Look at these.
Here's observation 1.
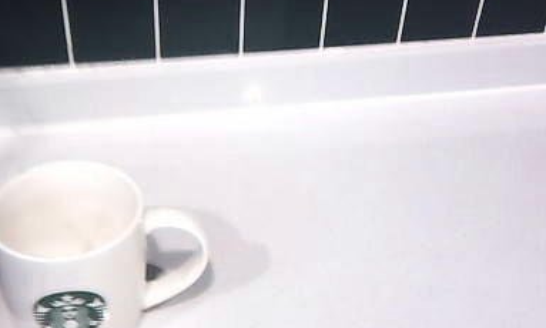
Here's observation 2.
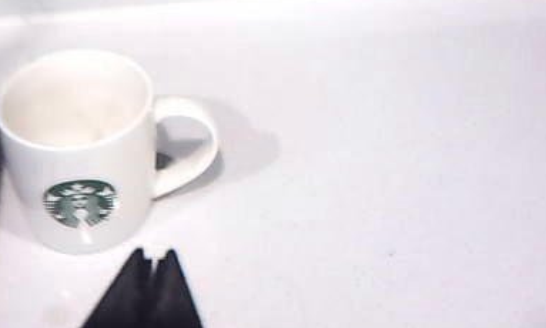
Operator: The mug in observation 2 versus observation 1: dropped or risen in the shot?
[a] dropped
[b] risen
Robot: b
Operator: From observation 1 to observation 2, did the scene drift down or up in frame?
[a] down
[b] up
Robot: b
